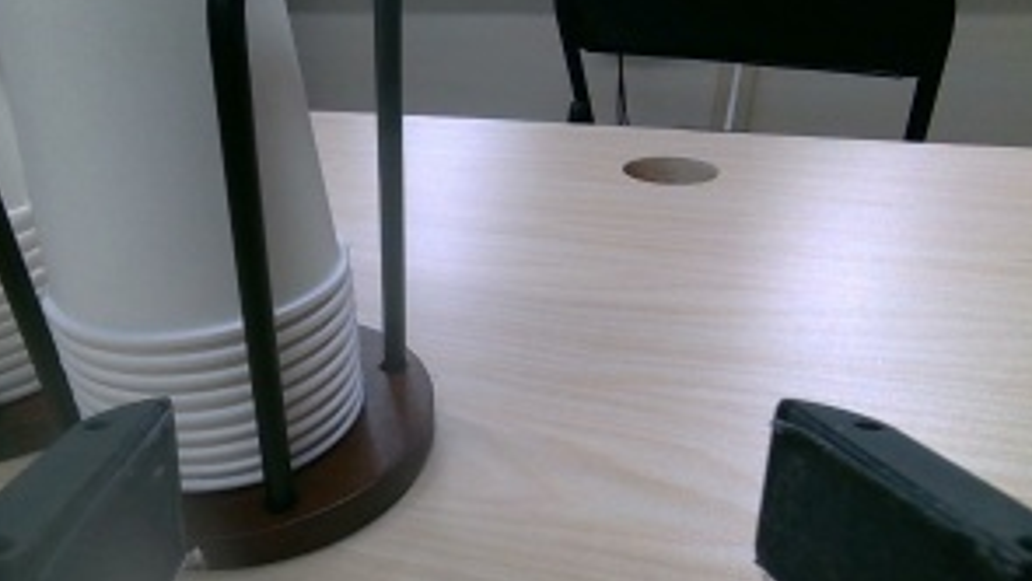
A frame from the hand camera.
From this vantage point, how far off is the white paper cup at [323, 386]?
about 7.4 inches
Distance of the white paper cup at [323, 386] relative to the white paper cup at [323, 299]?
about 0.9 inches
